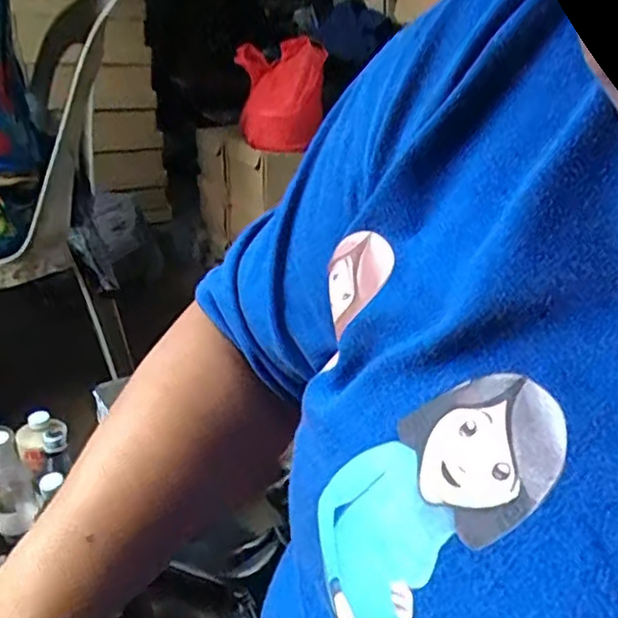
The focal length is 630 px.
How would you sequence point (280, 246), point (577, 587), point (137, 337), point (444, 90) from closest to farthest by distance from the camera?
point (577, 587)
point (444, 90)
point (280, 246)
point (137, 337)

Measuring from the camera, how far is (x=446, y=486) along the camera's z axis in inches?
6.64

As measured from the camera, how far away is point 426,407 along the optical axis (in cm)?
18.5

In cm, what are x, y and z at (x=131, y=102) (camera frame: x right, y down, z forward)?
(-52.8, -61.6, 187.4)

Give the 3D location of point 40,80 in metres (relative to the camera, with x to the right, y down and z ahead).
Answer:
(-0.494, -0.421, 1.156)

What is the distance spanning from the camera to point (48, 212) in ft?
3.069

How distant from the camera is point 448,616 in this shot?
152 millimetres

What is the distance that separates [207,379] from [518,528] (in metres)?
0.199

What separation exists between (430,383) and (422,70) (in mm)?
112

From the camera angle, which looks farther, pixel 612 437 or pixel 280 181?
pixel 280 181

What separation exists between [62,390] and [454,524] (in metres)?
1.184

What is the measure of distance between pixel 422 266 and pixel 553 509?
0.088 metres

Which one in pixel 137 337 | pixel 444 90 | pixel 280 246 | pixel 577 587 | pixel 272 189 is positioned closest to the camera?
pixel 577 587

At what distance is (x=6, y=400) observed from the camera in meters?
1.139

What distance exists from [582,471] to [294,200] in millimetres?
180

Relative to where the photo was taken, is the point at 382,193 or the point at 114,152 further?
the point at 114,152

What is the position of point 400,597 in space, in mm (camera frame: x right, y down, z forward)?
(24, 74, 161)

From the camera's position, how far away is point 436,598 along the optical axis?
156 millimetres

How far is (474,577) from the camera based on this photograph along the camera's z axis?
0.154 meters

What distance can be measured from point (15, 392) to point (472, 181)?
1123 millimetres

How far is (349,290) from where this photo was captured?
22.7 cm

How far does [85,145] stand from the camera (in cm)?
100.4
